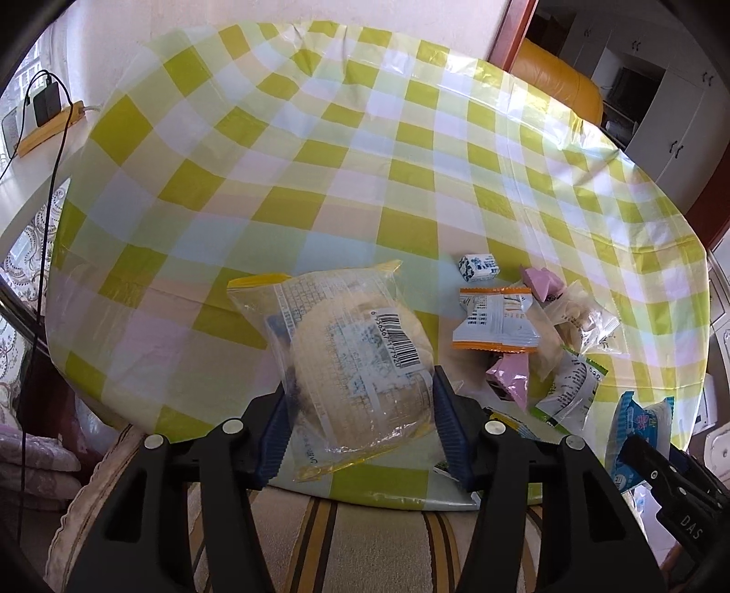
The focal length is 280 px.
Q: Taking the orange-trimmed white packet near (495, 319) as the reference, how far behind it is the small blue-white candy near (477, 267) in depth?
(A) 3.2 inches (B) 2.1 inches
A: (B)
Q: depth check: the spot at (560, 423) beyond the round pale cake near (351, 360)?
(A) No (B) Yes
A: (B)
Q: Estimate the distance between the camera and the spot at (150, 362).
(A) 5.8 inches (B) 9.0 inches
A: (A)
Q: I'd like to know which is nearer the camera: the spot at (204, 429) or the spot at (579, 460).
(A) the spot at (204, 429) (B) the spot at (579, 460)
A: (B)
Q: Which object lies further away from the lens, the spot at (437, 189) or the spot at (207, 419)?
(A) the spot at (207, 419) (B) the spot at (437, 189)
A: (B)
Q: Depth of the spot at (320, 279) from the viewer?
(A) 2.4 inches (B) 10.3 inches (C) 5.0 inches (D) 21.1 inches
A: (C)
